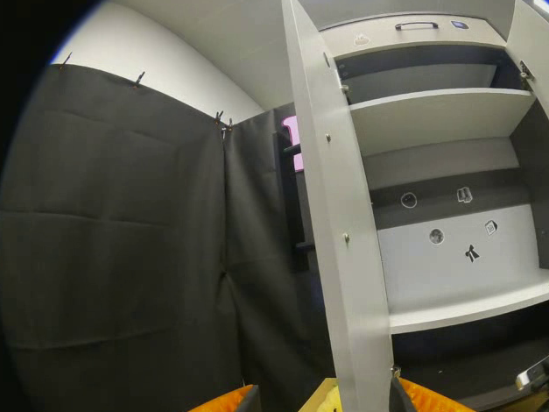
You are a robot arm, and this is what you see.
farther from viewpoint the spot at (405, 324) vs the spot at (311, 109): the spot at (405, 324)
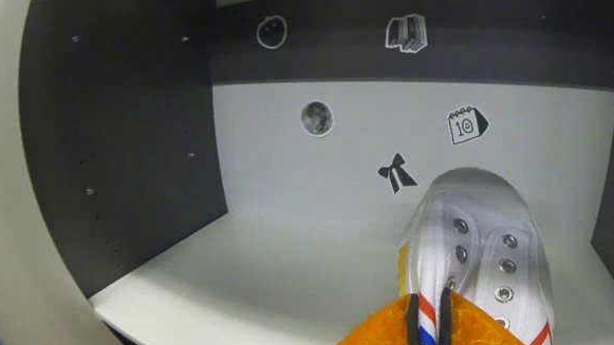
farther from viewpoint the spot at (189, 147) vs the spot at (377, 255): the spot at (189, 147)
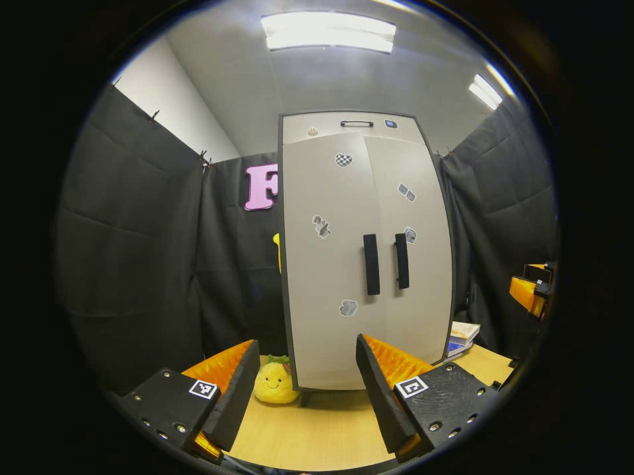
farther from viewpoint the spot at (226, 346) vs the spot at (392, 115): the spot at (226, 346)
